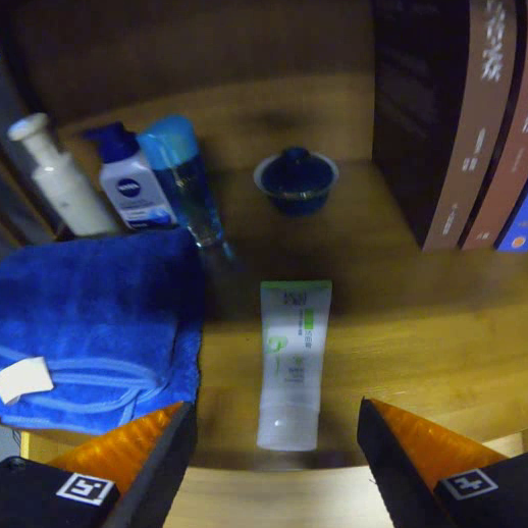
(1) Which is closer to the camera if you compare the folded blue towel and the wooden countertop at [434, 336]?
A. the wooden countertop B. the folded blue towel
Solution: B. the folded blue towel
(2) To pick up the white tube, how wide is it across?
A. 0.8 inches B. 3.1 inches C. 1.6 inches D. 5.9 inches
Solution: C. 1.6 inches
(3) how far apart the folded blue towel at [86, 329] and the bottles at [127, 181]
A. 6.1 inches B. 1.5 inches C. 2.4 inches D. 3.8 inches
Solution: A. 6.1 inches
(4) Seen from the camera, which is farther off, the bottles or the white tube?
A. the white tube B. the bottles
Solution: B. the bottles
